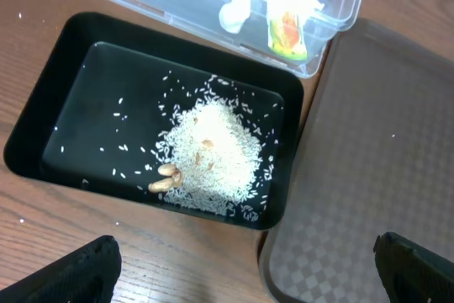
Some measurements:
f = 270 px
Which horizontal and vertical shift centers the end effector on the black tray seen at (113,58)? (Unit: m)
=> 0.158 m to the left, 0.029 m up
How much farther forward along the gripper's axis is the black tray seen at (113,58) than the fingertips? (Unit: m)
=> 0.271 m
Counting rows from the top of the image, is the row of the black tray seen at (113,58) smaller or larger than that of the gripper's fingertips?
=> smaller
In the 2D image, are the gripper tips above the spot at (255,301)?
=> yes
